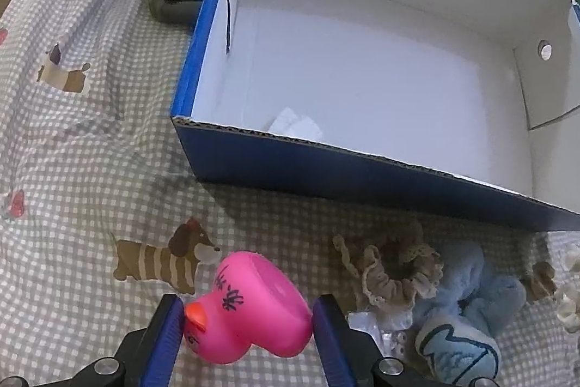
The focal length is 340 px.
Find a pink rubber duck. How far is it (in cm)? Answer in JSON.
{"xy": [252, 304], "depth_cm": 10.7}
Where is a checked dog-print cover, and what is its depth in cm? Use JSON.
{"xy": [68, 169], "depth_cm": 22.3}
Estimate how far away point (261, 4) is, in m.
0.265
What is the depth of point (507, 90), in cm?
26.6
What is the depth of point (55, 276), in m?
0.191
